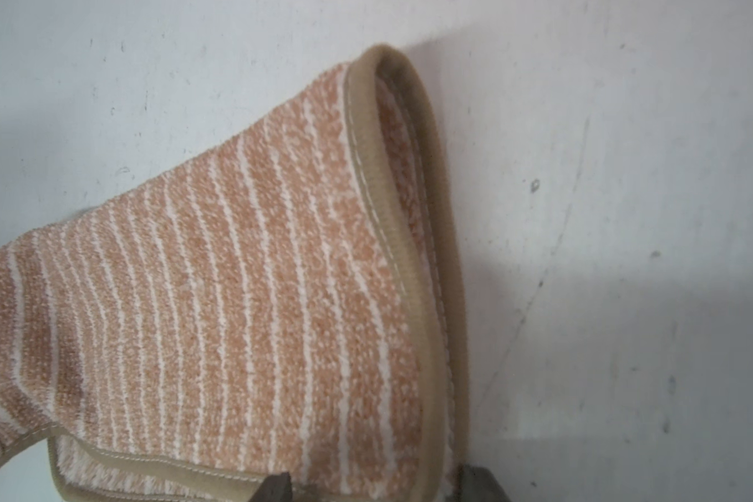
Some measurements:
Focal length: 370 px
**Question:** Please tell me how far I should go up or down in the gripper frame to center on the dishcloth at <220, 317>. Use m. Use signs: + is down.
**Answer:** -0.020

